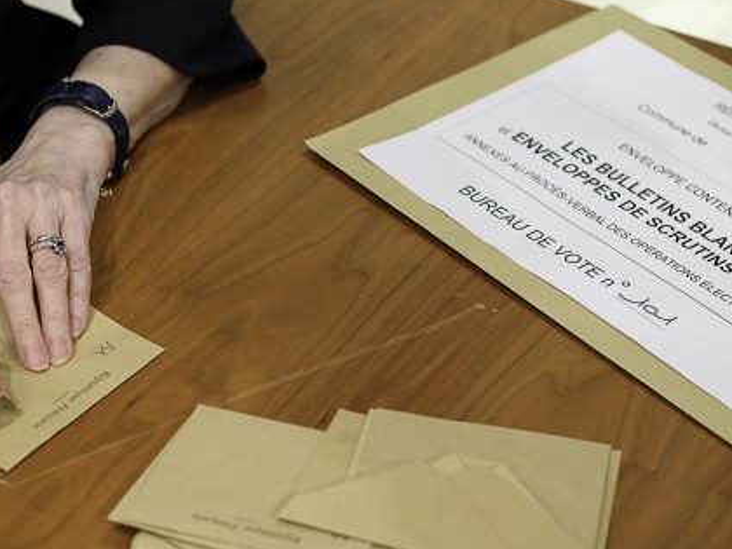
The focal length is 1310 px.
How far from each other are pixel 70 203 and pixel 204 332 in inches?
6.5

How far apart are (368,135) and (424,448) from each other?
36cm

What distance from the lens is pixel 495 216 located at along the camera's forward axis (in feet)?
3.35

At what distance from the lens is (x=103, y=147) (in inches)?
42.4

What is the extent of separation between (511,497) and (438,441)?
0.22ft

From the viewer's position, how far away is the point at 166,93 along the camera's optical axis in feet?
3.79

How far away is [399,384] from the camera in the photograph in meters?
0.89

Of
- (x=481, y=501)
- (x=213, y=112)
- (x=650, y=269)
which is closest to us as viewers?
(x=481, y=501)

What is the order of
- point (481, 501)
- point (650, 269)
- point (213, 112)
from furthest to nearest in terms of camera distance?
point (213, 112) > point (650, 269) > point (481, 501)

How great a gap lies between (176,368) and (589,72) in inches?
19.3

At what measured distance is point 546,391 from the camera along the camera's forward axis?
35.0 inches

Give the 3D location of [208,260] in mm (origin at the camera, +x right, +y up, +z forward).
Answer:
(-119, 11, 986)

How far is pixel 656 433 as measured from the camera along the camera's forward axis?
87 centimetres

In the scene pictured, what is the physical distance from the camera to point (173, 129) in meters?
1.13

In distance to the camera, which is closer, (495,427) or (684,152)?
(495,427)

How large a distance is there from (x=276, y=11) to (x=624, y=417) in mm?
590

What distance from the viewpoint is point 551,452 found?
0.84m

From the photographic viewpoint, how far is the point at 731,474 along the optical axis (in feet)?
2.76

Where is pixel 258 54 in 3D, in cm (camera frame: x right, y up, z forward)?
(-10, 20, 117)

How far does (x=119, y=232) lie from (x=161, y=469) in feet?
0.86

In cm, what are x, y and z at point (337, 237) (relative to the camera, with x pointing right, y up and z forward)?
(-2, 3, 101)

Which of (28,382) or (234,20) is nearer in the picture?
(28,382)

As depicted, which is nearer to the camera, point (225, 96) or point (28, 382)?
point (28, 382)
